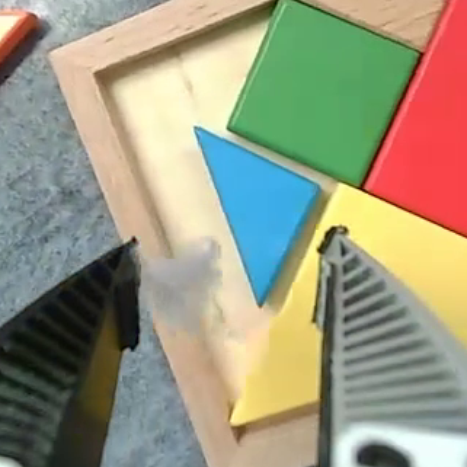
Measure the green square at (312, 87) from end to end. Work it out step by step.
Actual size: about 3.5 cm
Edge pixels: (253, 63), (389, 120)
Size in the image = sqrt((389 - 253)^2 + (120 - 63)^2) = 147 px
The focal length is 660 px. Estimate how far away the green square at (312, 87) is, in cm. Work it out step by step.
Depth = focal length * actual size / size in the image = 660 * 3.5 / 147 = 15.7 cm
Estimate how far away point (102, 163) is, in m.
0.169
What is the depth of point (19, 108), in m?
0.181
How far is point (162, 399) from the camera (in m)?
0.179
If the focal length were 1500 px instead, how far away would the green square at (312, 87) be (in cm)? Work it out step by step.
Depth = focal length * actual size / size in the image = 1500 * 3.5 / 147 = 35.7 cm
